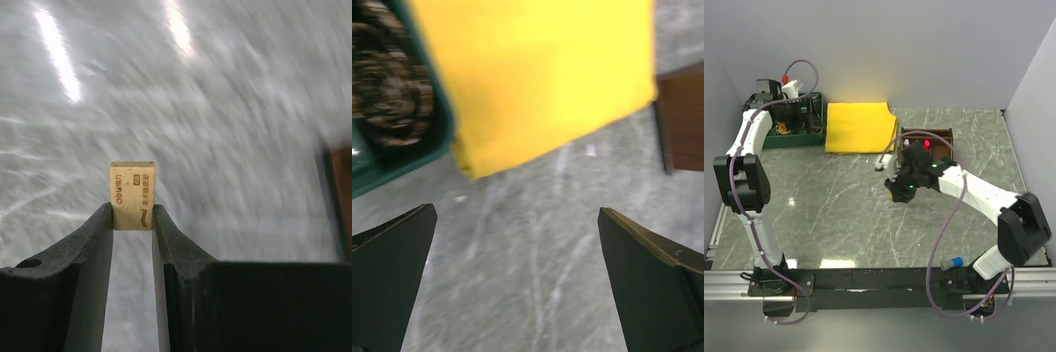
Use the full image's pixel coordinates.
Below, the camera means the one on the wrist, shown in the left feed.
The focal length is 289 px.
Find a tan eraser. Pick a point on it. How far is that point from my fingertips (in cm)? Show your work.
Where the fingertips would meet: at (132, 210), depth ≈ 14.9 cm
Tan eraser: at (133, 188), depth ≈ 13.6 cm
Ahead = object depth − fingertip depth = 13.6 − 14.9 = -1.3 cm
Right of the fingertips ≈ 0.1 cm
Down from the fingertips ≈ -1.2 cm
Distance = √(ahead² + right² + down²) = √((-1.3)² + 0.1² + (-1.2)²) = 1.8 cm
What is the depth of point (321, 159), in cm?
22.6
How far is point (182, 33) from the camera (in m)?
0.21
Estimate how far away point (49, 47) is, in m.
0.23
